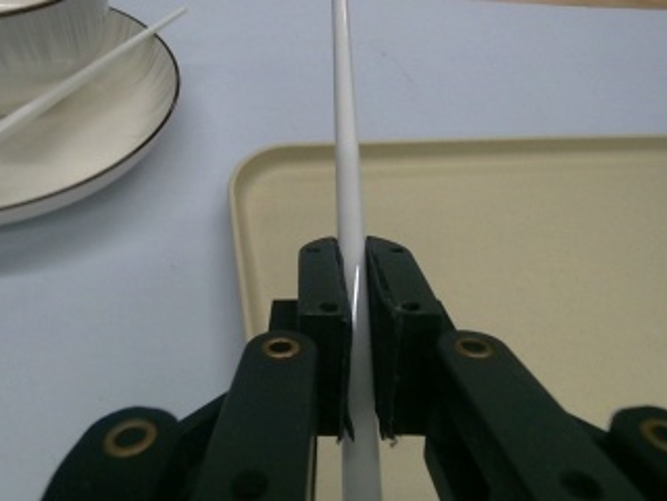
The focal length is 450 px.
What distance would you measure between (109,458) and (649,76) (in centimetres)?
47.6

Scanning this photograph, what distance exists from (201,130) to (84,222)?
0.279ft

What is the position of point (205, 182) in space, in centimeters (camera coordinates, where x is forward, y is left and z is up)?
(22.9, 6.6, 3.5)

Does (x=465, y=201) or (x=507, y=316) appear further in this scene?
(x=465, y=201)

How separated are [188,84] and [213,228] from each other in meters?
0.117

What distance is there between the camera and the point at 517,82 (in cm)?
34.6

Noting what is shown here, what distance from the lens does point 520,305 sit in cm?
21.5

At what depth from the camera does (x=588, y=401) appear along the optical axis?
19.1cm

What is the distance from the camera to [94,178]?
17.9 cm

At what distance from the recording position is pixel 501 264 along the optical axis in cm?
22.8

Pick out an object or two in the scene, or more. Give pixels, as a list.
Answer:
- white chopstick (344, 126)

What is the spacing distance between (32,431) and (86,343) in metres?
0.034

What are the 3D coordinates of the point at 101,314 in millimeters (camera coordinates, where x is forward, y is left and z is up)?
(176, 94, -26)

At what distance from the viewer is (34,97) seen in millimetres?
203

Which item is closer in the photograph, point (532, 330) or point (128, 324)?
point (128, 324)

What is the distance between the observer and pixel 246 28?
328 millimetres

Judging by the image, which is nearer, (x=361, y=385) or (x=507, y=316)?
(x=361, y=385)

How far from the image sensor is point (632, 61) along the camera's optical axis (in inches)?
15.94
